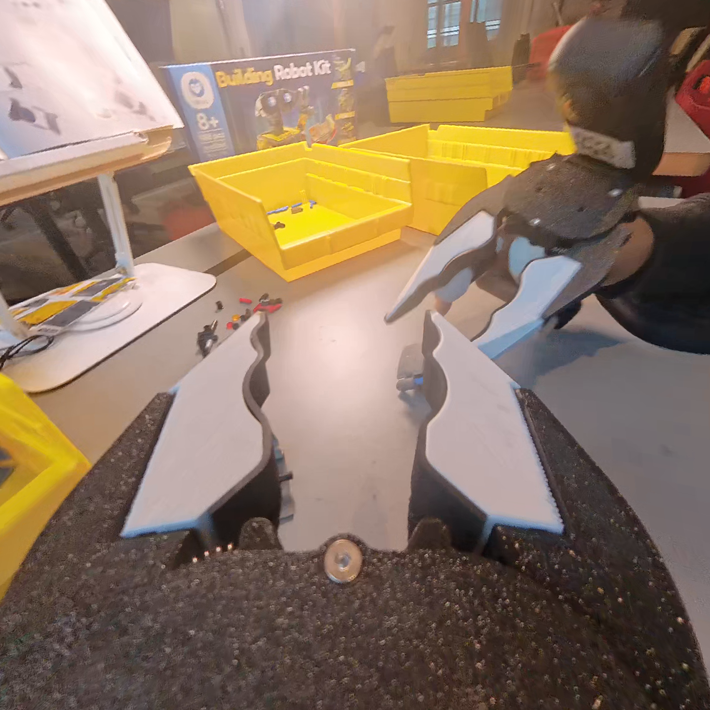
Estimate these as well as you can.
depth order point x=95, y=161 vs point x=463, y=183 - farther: point x=463, y=183
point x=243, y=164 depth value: 55.9 centimetres
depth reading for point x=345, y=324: 34.6 centimetres
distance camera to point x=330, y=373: 29.2 centimetres
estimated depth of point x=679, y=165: 50.2 centimetres
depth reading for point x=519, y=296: 20.7 centimetres
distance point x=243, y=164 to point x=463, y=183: 37.4 centimetres
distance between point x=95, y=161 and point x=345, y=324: 27.5 centimetres
